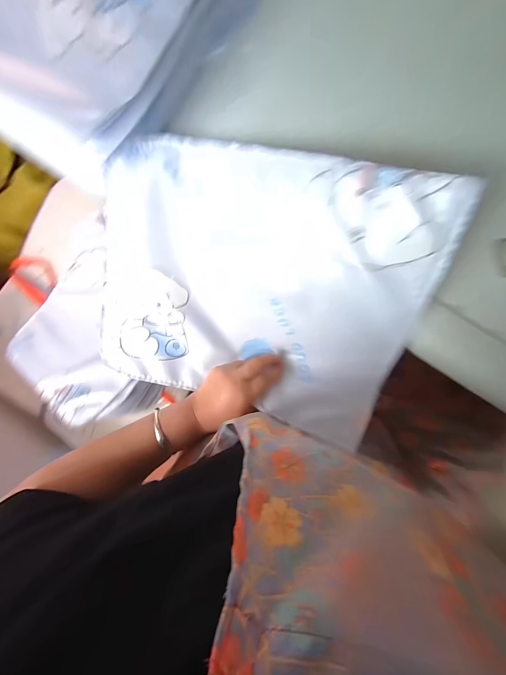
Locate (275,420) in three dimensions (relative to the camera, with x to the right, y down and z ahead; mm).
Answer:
(29, 105, 329)

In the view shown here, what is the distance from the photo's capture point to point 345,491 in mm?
209

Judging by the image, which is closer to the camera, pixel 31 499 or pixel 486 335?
pixel 31 499

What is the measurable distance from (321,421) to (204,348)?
0.650 feet

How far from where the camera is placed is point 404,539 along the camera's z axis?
0.590 feet

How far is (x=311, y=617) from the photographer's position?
129 millimetres

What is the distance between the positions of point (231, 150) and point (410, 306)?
263mm

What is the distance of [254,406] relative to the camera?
1.159 feet

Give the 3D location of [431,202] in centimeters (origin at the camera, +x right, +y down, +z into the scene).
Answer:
(15.5, -11.8, 22.7)

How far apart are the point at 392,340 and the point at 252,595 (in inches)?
10.39

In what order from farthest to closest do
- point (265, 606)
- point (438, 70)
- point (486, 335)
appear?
point (438, 70)
point (486, 335)
point (265, 606)

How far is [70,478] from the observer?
267mm

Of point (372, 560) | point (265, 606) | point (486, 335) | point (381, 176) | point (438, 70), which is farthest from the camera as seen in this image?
point (438, 70)

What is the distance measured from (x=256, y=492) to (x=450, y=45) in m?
0.510

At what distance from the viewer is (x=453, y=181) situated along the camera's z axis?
0.703 ft

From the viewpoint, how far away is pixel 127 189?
328mm

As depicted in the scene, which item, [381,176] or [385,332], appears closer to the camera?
[381,176]

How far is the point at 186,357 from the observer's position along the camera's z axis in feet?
1.315

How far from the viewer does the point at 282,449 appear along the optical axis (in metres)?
0.225

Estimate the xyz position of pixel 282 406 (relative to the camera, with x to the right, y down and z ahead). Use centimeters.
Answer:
(3.9, 9.2, 34.8)

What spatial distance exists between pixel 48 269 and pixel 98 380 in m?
0.553

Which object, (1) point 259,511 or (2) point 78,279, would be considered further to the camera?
(2) point 78,279

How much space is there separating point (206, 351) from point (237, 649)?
1.040ft
